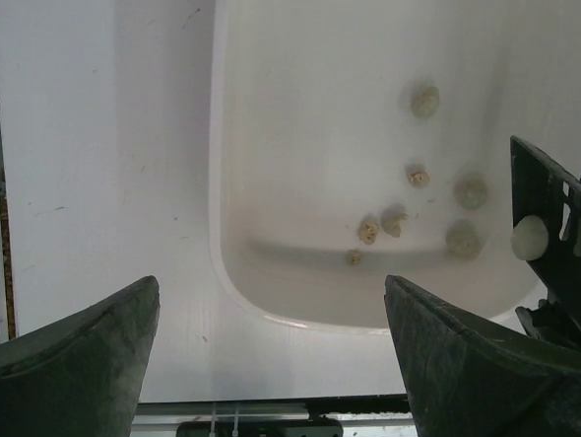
1. Quick check: fingertips to the scoop @ (x=550, y=227), along the approach axis, how far? Measure in cm. Use a full sentence.
The forward offset of the scoop @ (x=550, y=227) from the gripper's fingertips along the approach axis is 5.9 cm.
2. Is the scoop @ (x=550, y=227) on the left or right of the gripper as seen in the photo? Use a full sentence.
Horizontally, the scoop @ (x=550, y=227) is offset from the gripper to the right.
